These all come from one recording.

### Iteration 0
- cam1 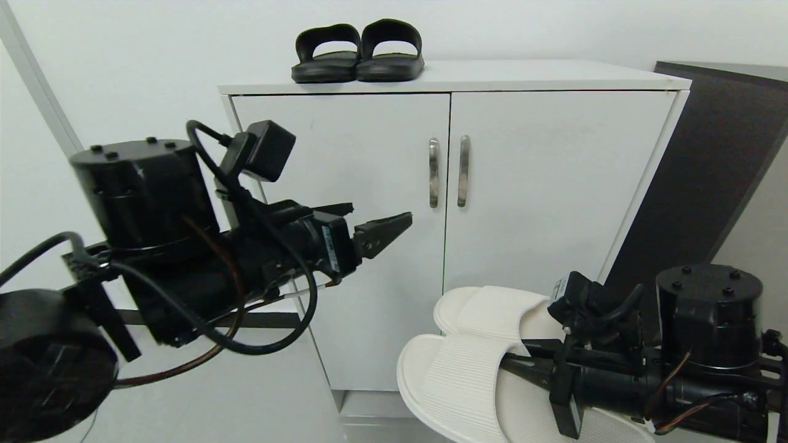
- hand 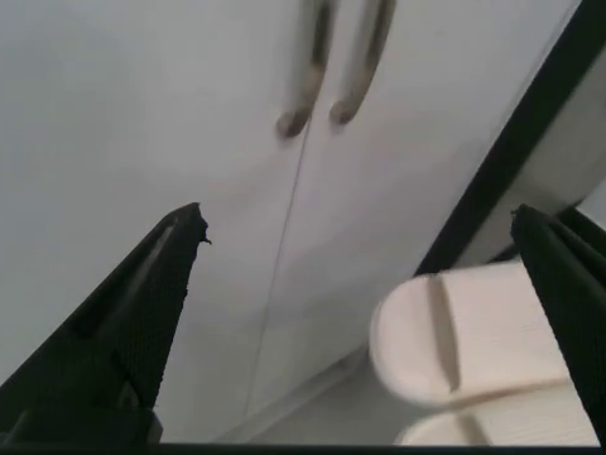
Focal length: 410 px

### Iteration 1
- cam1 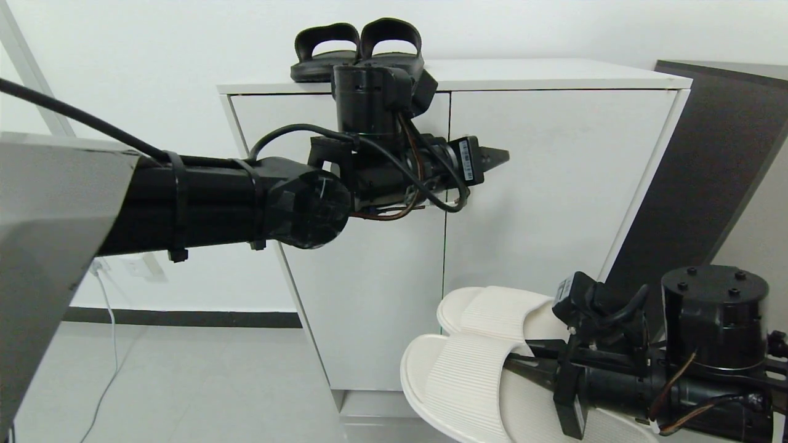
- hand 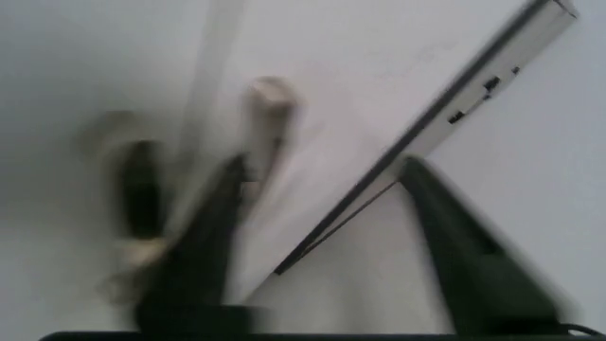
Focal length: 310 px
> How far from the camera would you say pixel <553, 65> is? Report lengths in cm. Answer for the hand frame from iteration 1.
74.2 centimetres.
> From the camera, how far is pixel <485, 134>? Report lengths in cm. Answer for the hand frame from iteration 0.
46.9 centimetres.
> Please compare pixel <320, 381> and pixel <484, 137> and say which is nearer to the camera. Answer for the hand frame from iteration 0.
Pixel <484, 137>.
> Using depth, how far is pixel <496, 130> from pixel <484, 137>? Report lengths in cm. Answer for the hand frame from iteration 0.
2.1 centimetres.
